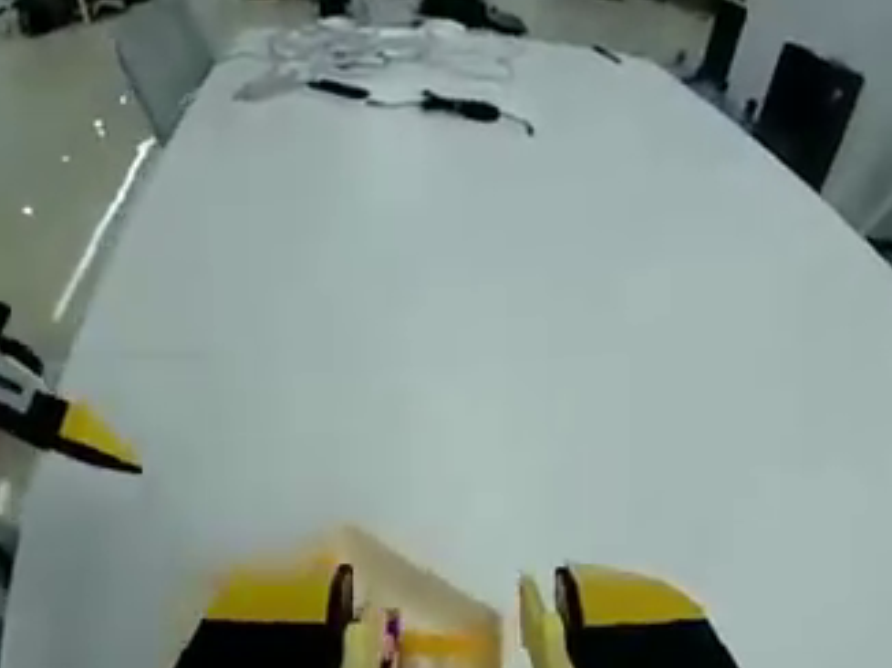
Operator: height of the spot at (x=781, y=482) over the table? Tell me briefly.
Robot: Its height is 0 millimeters.
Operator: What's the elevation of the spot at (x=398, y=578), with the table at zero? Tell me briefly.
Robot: Its height is 18 millimeters.
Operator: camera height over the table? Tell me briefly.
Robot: It's 376 millimeters up.
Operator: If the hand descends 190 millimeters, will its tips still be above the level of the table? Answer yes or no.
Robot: Yes.
